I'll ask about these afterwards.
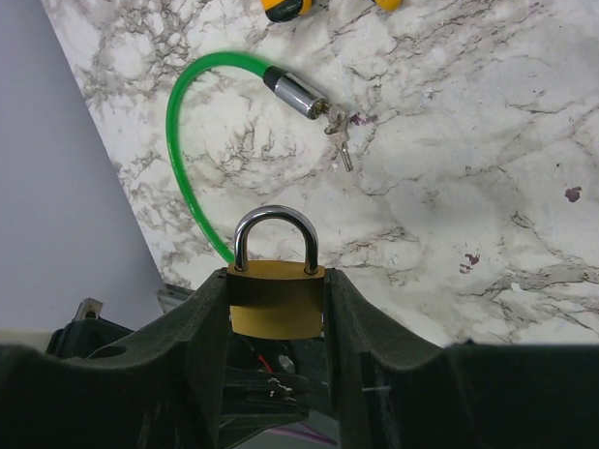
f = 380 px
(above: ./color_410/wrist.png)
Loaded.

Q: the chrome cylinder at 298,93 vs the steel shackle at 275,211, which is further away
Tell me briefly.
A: My answer is the chrome cylinder.
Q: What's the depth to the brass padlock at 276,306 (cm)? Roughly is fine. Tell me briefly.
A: The brass padlock at 276,306 sits about 14 cm away.
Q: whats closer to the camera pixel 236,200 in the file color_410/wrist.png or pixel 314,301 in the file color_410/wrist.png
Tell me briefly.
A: Pixel 314,301 in the file color_410/wrist.png, by the look of it.
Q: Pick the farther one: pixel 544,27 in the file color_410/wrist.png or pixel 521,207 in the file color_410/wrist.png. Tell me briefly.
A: The farther one is pixel 521,207 in the file color_410/wrist.png.
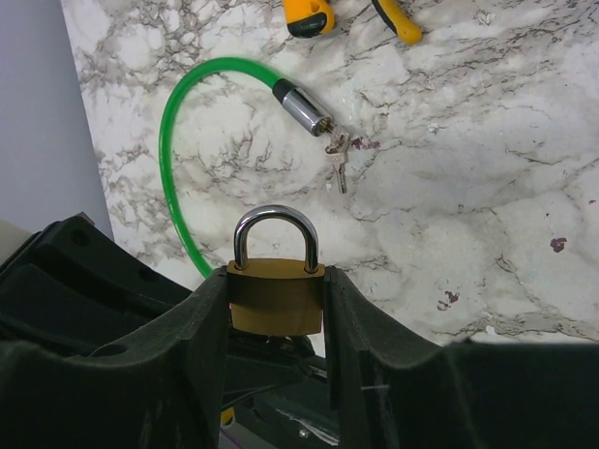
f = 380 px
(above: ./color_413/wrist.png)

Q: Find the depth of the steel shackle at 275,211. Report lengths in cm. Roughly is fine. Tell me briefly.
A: The steel shackle at 275,211 sits about 13 cm away.
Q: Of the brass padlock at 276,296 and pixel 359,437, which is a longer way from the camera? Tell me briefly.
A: That's the brass padlock at 276,296.
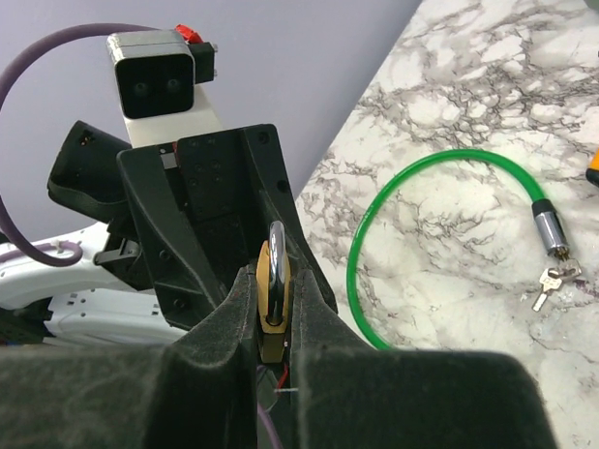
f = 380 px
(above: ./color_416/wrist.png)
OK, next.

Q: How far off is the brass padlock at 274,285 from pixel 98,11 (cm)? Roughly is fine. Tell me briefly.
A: Straight line: 65 cm.
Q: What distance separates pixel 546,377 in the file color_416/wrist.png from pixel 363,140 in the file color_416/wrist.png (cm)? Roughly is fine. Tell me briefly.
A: 47 cm
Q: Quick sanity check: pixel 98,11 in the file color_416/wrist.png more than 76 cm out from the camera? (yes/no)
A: no
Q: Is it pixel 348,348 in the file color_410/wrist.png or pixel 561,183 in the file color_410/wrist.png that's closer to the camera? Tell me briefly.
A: That would be pixel 348,348 in the file color_410/wrist.png.
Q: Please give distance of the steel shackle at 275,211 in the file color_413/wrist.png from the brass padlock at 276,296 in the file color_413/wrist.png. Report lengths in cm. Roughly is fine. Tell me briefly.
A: 3 cm or so.
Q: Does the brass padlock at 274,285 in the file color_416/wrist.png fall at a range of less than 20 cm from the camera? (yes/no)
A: yes
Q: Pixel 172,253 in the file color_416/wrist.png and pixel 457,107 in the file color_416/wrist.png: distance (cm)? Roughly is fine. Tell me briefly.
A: Roughly 48 cm.
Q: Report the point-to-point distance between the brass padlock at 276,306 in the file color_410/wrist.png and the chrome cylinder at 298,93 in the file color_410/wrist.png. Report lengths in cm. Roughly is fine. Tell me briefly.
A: It comes to 20 cm.
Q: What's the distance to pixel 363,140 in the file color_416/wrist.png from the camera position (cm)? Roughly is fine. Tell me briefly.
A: Approximately 68 cm.
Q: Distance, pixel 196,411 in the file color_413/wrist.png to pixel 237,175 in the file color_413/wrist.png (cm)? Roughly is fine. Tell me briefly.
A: Approximately 34 cm.
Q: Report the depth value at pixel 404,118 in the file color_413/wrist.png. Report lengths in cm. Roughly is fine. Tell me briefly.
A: The depth is 27 cm.
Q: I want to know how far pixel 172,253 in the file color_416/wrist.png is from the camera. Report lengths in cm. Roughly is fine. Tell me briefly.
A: It's roughly 18 cm from the lens.
